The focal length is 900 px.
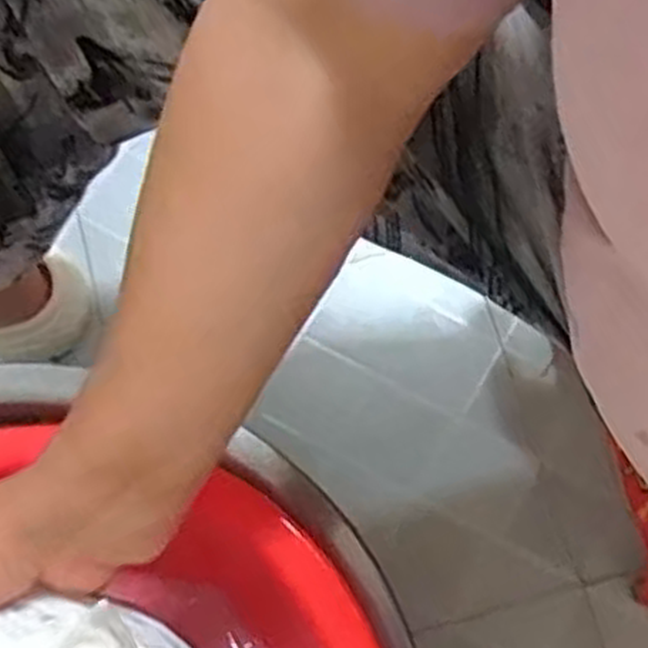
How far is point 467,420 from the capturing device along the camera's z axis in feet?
2.30

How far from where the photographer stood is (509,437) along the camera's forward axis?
700mm

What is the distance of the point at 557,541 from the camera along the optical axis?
661 mm

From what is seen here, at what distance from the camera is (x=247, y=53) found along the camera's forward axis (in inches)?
11.10

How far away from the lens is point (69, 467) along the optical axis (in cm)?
34.4

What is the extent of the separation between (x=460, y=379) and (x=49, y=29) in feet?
1.35

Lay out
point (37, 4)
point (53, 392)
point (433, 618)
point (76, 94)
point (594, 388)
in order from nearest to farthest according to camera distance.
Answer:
point (594, 388), point (37, 4), point (76, 94), point (53, 392), point (433, 618)

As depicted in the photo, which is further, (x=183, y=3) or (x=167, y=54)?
(x=167, y=54)

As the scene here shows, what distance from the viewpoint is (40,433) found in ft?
1.57

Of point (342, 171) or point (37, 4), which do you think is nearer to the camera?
point (342, 171)

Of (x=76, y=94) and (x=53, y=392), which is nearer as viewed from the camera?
(x=76, y=94)

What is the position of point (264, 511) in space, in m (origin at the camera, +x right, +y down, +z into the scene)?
(-0.033, 0.105, 0.492)

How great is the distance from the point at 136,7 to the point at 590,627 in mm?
499

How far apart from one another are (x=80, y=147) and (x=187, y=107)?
22.4cm

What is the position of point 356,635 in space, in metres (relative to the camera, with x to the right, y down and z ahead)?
(0.018, 0.172, 0.478)

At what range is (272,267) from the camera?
0.32 metres

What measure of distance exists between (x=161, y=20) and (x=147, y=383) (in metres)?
0.15

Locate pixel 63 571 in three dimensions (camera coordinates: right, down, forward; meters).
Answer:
(-0.110, 0.106, 0.379)

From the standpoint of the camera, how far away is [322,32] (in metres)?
0.28

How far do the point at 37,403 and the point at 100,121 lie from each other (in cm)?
19.5

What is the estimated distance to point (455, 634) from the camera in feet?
2.07

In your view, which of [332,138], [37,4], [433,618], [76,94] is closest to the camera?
[332,138]

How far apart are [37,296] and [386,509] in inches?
11.93
